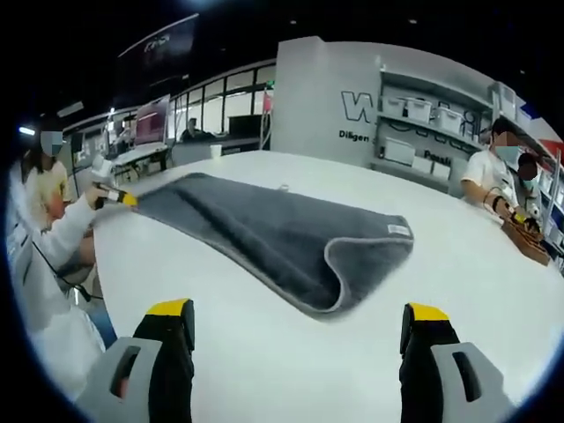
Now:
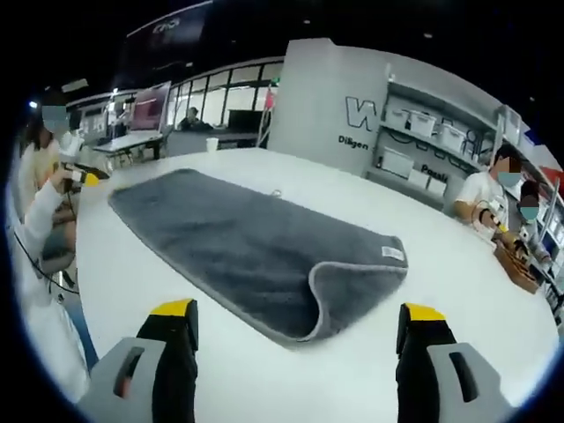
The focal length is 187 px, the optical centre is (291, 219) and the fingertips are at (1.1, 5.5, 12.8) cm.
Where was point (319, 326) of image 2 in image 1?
[342, 297]
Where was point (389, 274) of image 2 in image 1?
[397, 246]
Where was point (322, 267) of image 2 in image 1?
[335, 244]
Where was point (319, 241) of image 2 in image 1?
[329, 223]
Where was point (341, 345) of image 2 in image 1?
[363, 315]
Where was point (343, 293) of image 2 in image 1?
[357, 266]
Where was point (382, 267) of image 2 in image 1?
[390, 239]
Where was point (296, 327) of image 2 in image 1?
[321, 299]
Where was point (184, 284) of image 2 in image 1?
[208, 271]
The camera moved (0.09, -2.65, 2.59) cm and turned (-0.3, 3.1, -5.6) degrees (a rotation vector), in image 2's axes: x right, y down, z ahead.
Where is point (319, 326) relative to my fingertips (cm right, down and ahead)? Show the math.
Match in image 1: (342, 297)
Lens distortion: too large to triangulate
Depth by eye ≈ 18.0 cm
Right of the camera ≈ 3.1 cm
Down from the camera ≈ 11.8 cm
Offset = (right, down, depth) - fingertips = (3.1, 11.8, 18.0) - (1.1, 5.5, 12.8) = (2.0, 6.3, 5.2) cm
Would closing now pinch that exact spot? no
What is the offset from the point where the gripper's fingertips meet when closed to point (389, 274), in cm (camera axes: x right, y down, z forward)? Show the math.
Match in image 1: (397, 246)
Lens distortion: too large to triangulate
Depth by eye ≈ 27.7 cm
Right of the camera ≈ 16.7 cm
Down from the camera ≈ 9.4 cm
Offset = (right, down, depth) - fingertips = (16.7, 9.4, 27.7) - (1.1, 5.5, 12.8) = (15.6, 3.9, 14.9) cm
Would closing now pinch that exact spot? no
